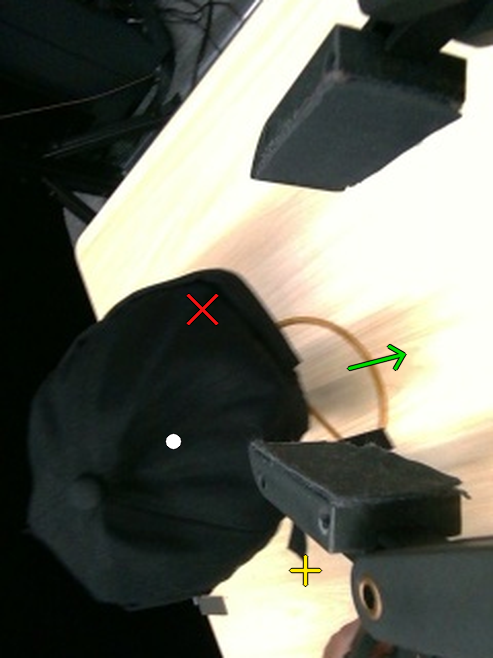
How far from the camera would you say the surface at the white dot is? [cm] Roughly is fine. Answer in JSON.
{"answer_cm": 22}

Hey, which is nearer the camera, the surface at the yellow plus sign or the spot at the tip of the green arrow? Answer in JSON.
{"answer": "spot at the tip of the green arrow"}

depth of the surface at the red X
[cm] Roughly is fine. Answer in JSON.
{"answer_cm": 24}

